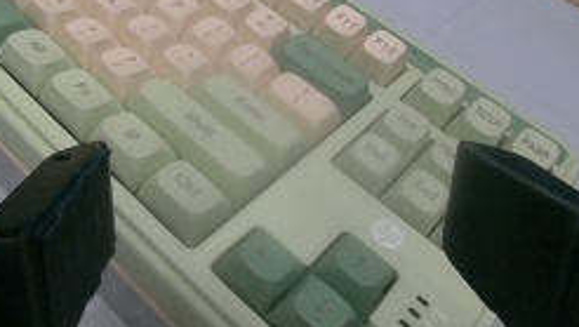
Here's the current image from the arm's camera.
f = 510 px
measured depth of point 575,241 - 0.073 metres
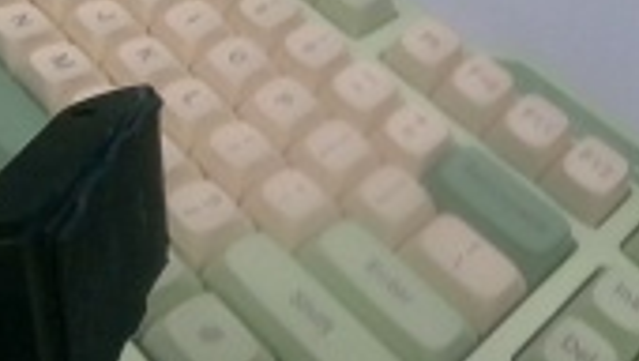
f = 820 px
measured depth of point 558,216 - 0.194 metres
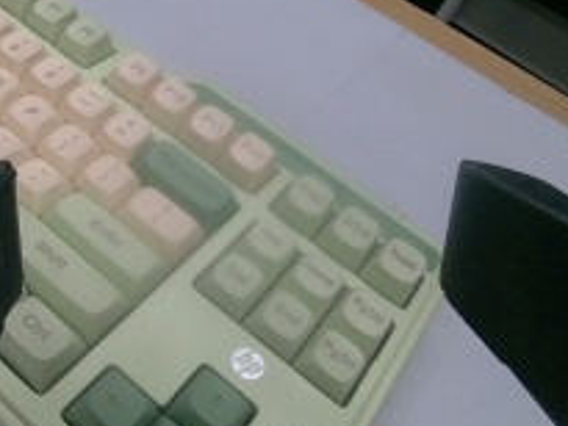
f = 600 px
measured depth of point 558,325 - 0.083 metres
